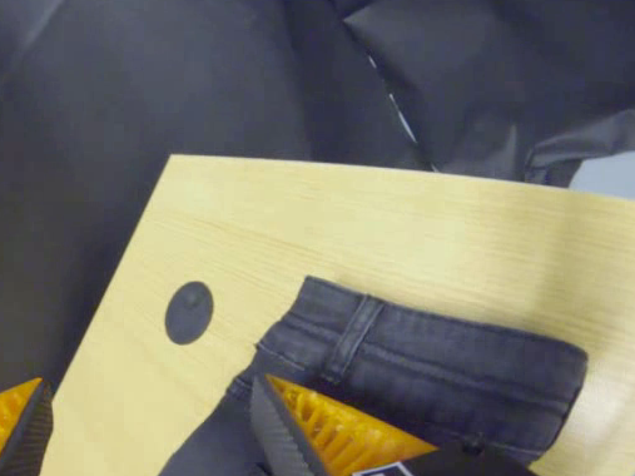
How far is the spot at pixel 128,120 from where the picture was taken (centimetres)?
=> 38.0 centimetres from the camera.
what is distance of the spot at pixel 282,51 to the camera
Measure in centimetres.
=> Close to 48.9 centimetres.
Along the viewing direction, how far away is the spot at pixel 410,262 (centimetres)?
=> It's 21.8 centimetres away.
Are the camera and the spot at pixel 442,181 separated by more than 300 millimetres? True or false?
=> False
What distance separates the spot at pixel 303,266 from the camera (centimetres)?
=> Roughly 26.0 centimetres.
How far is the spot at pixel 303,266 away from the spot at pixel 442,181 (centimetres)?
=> About 10.6 centimetres.
